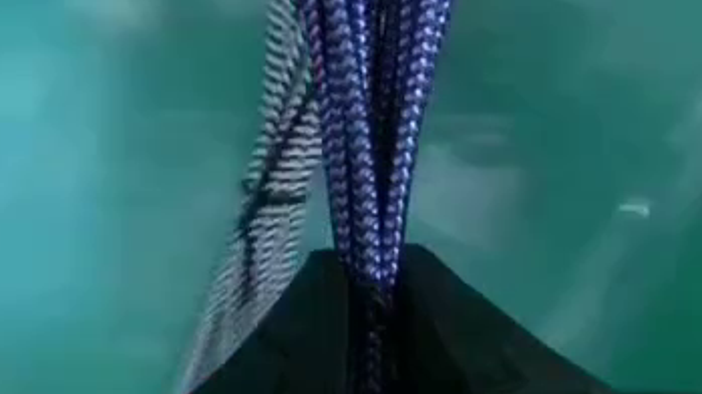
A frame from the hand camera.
<question>how far is it the surface at (620, 270) to the surface at (371, 268)</question>
<answer>approx 8.5 centimetres</answer>
<question>distance camera the surface at (684, 280)</question>
<answer>It's 15.3 centimetres away.</answer>
<question>By how much does the camera's distance to the surface at (57, 53) exceed its distance to the surface at (371, 268)?</question>
<answer>Around 5.2 centimetres, I think.</answer>
